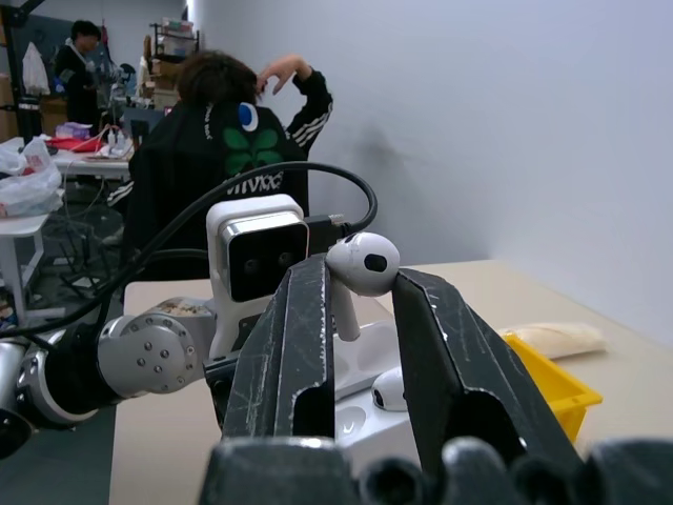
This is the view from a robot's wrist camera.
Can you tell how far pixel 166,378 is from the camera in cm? 27.4 cm
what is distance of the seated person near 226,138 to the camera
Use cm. 95.0 cm
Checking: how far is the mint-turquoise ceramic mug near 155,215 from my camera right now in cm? no mint-turquoise ceramic mug visible
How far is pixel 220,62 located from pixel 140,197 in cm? 35.7 cm
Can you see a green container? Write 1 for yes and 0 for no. 0
